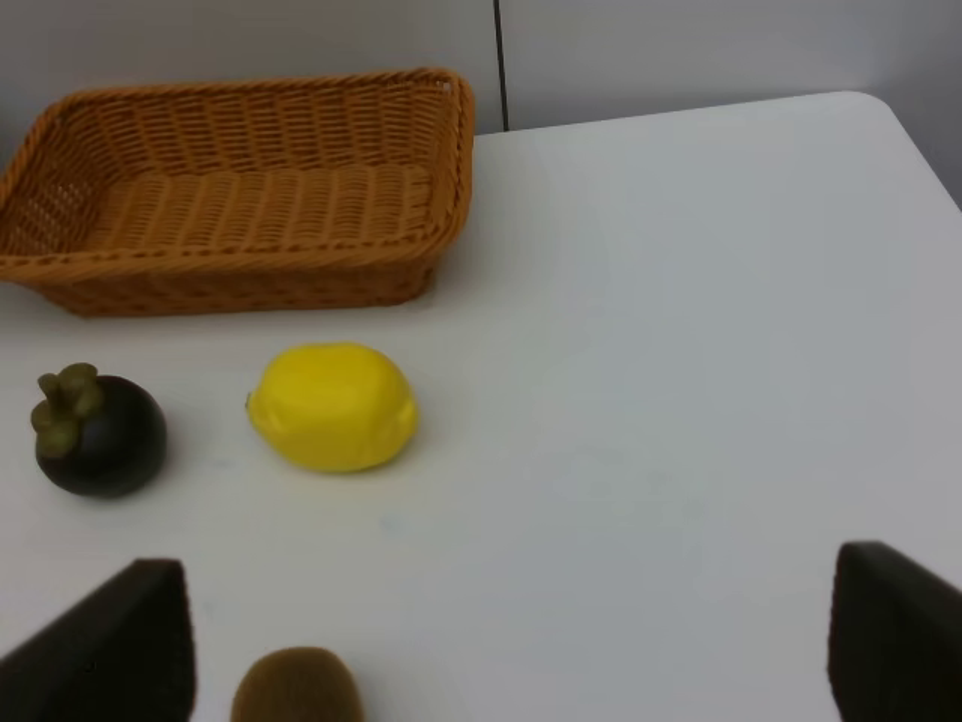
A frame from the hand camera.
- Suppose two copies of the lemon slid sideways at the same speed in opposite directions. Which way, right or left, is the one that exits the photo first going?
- Left.
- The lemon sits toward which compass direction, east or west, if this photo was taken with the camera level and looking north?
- West.
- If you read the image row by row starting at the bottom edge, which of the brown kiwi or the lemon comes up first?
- The brown kiwi.
